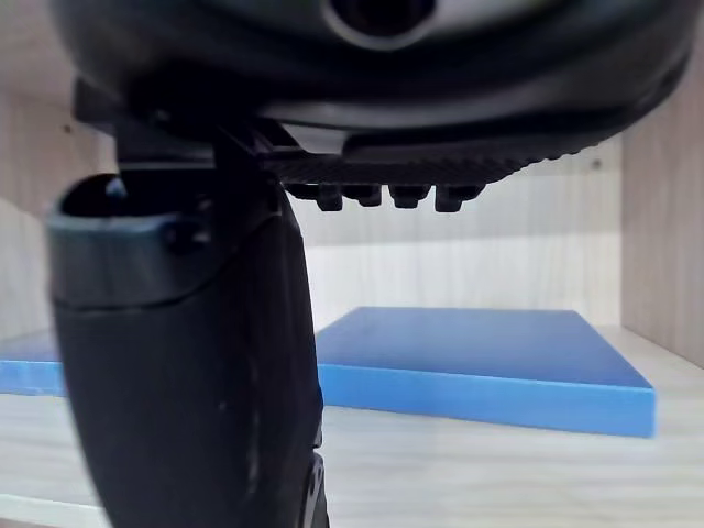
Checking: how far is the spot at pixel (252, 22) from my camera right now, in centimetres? Approx. 4.1 cm
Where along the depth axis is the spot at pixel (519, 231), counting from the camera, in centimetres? Approx. 43.5 cm
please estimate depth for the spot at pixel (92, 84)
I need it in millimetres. Approx. 49 mm
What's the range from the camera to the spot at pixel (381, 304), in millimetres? Approx. 473 mm
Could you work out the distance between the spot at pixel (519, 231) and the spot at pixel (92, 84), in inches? Approx. 18.2 in
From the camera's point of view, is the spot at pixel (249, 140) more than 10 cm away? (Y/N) N
